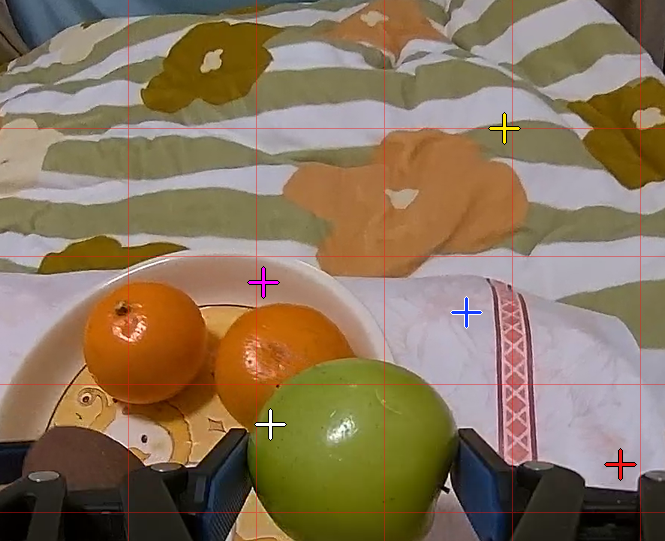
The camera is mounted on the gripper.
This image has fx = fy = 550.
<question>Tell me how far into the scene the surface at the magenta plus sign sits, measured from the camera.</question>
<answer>0.288 m</answer>
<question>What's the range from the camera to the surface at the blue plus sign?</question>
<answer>0.286 m</answer>
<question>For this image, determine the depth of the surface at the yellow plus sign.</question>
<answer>0.663 m</answer>
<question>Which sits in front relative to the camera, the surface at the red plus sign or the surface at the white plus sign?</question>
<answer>the surface at the white plus sign</answer>
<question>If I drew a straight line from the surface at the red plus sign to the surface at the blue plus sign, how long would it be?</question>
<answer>0.114 m</answer>
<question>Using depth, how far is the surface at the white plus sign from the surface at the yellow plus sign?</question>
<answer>0.624 m</answer>
